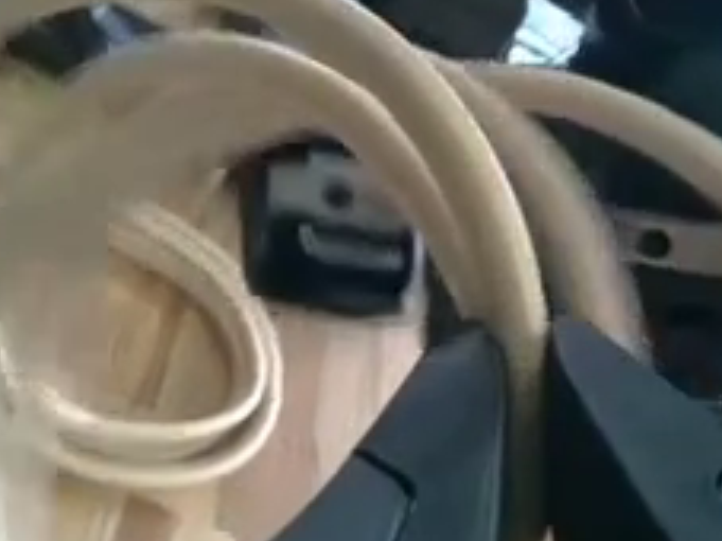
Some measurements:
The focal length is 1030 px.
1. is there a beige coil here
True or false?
true
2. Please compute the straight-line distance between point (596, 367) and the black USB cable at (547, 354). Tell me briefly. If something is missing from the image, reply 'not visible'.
not visible
